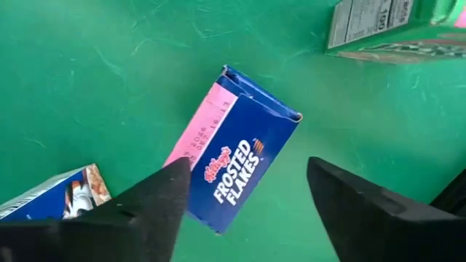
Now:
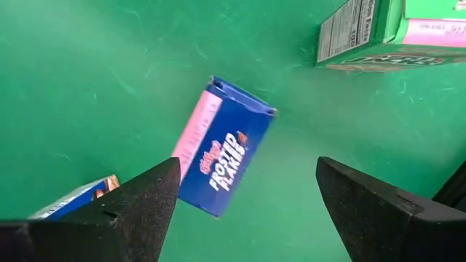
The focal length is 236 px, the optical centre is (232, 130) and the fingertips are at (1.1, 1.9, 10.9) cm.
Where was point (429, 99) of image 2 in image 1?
[442, 96]
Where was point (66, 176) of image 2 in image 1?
[39, 164]
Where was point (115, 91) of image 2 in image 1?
[97, 69]
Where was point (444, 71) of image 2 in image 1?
[462, 67]
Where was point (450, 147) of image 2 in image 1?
[455, 147]
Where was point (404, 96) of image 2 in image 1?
[416, 92]
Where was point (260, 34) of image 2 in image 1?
[266, 13]
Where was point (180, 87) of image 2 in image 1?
[173, 69]
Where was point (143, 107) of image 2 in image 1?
[129, 90]
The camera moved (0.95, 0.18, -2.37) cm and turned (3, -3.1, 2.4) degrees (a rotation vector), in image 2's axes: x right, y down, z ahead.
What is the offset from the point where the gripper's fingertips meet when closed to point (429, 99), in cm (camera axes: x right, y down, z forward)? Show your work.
Match in image 1: (442, 96)
Lens distortion: small
Corrected for the turn = (442, 96) rotated by (-3, 3.1, -2.4) degrees = (463, 98)
Disparity in x = 463 − 429 = 34 px
Pixels from centre = 463 − 232 = 231 px
Depth = (focal length × move right − pixels from centre × move ahead) / disparity = (236 × 0.95 − 231 × (-2.37)) / 34 = (224.2 − (-547.47)) / 34 = 771.67 / 34 = 22.7 cm
Right of the camera ≈ 19.3 cm
Down from the camera ≈ -3.0 cm
Offset = (right, down, depth) − fingertips = (19.3, -3.0, 22.7) − (1.1, 1.9, 10.9) = (18.2, -4.9, 11.8) cm
Is that point where the fingertips would close? no
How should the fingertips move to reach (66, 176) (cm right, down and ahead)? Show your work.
Match in image 1: (39, 164)
Lens distortion: small
Corrected for the turn = (39, 164) rotated by (-3, 3.1, -2.4) degrees = (59, 183)
Disparity in x = 59 − 66 = -7 px, too small to triangulate
Depth by eye ≈ 26.0 cm
Right of the camera = (x − centre x) × depth / focal length = (66 − 232) × 26.0 / 236 = -18.3 cm
Down from the camera = (y − centre y) × depth / focal length = (176 − 130) × 26.0 / 236 = 5.1 cm
Offset = (right, down, depth) − fingertips = (-18.3, 5.1, 26.0) − (1.1, 1.9, 10.9) = (-19.4, 3.2, 15.1) cm
Is that point where the fingertips would close? no
